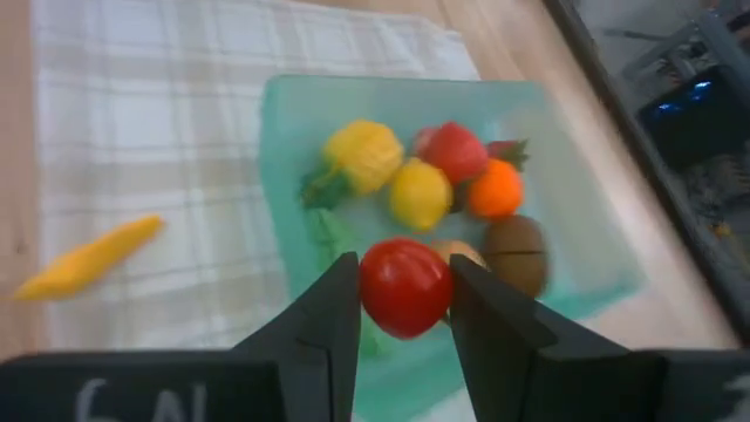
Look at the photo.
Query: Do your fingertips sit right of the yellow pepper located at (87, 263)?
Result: yes
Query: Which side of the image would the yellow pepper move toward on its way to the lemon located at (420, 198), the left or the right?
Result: right
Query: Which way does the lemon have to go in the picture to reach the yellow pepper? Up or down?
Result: down
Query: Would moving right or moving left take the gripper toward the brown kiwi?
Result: right
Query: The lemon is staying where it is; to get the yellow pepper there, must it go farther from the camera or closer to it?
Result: farther
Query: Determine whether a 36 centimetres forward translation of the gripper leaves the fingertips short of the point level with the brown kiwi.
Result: no
